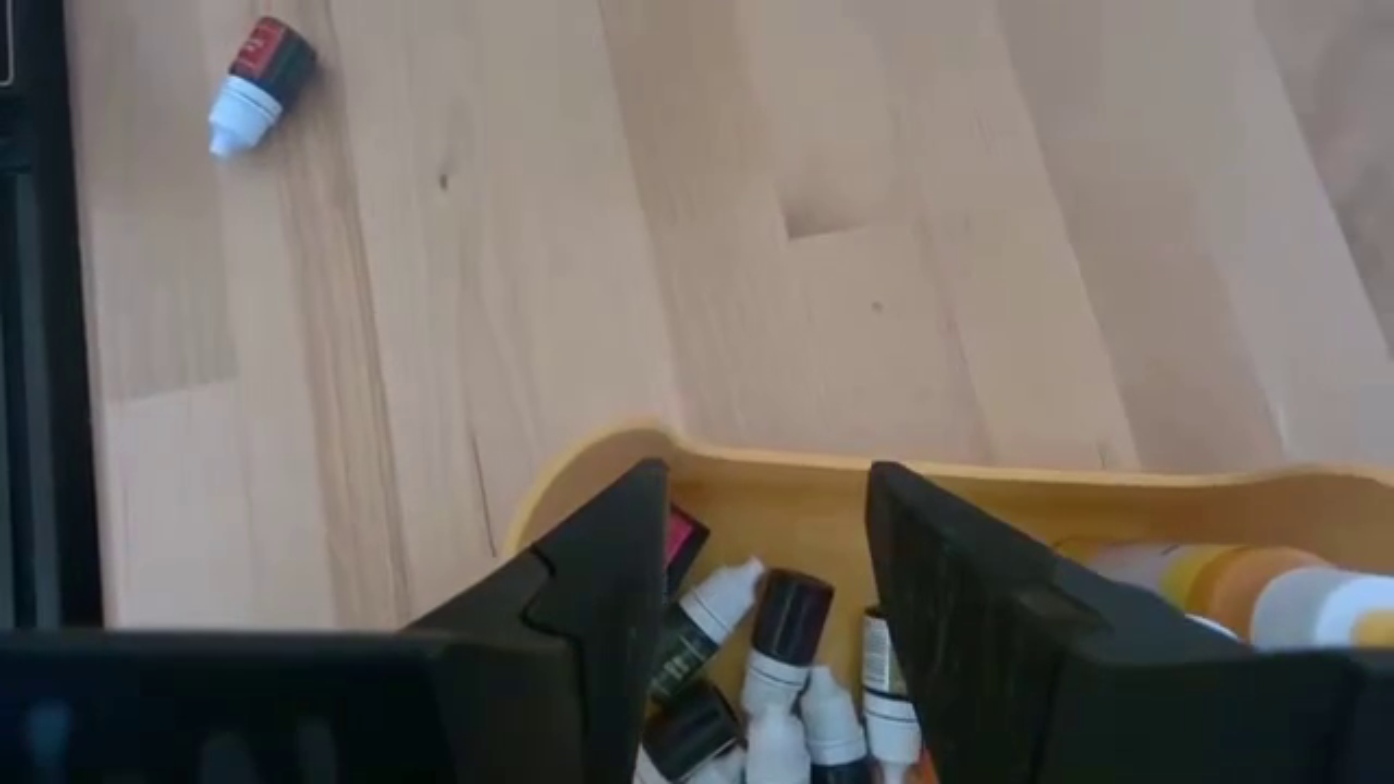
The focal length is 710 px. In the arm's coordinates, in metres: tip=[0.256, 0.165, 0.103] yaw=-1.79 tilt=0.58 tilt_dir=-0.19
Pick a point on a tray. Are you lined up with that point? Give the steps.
Tray: at (750, 471)
Where the gripper would land: (737, 530)
Error right in the image ≈ 0.002 m
Error up in the image ≈ 0.015 m
Image right, in the arm's axes = (cos(yaw), sin(yaw)) = (cos(-1.79), sin(-1.79)) = (-0.217, -0.976)
Image up, in the arm's axes = (-sin(yaw), cos(yaw)) = (0.976, -0.217)
Move = error right × image right + error up × image up = 0.002 × (-0.217, -0.976) + 0.015 × (0.976, -0.217) = (0.014, -0.005) m
Target = tip + move = (0.256, 0.165) + (0.014, -0.005) = (0.270, 0.160) m
Length of the move = √(0.014² + (-0.005)²) = 0.015 m
Lined up (within 0.02 m)? 0.015 < 0.02, so yes
